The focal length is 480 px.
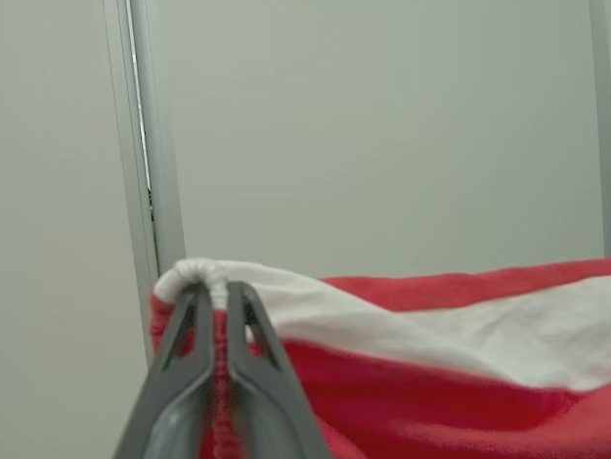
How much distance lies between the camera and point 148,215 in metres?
0.623

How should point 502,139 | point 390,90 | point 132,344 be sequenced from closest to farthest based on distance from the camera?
point 132,344 → point 390,90 → point 502,139

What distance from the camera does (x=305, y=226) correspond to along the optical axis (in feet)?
2.464

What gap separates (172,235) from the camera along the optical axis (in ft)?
2.100

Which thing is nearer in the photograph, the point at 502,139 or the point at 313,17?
the point at 313,17

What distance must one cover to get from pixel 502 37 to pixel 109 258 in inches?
31.47

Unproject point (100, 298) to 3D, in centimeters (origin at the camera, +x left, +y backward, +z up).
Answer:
(26.4, -58.5, -8.8)

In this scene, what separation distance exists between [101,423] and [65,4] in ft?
1.749

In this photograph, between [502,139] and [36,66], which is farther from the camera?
[502,139]

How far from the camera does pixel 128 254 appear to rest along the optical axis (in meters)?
0.607

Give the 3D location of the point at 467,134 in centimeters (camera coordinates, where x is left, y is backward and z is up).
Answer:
(-28.4, -91.3, 16.7)

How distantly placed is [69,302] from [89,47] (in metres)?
0.324

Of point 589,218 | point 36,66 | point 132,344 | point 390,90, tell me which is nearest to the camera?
point 36,66

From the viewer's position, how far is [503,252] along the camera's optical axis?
3.193 feet

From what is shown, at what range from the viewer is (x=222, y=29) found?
0.675m

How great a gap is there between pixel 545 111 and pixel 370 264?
19.52 inches

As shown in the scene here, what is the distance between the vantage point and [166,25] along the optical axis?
2.076ft

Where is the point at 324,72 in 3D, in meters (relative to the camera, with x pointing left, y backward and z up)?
(-0.027, -0.760, 0.239)

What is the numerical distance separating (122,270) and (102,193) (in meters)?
0.104

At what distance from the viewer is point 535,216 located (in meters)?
1.011

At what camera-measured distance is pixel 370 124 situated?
2.648ft

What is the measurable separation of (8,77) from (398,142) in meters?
0.588
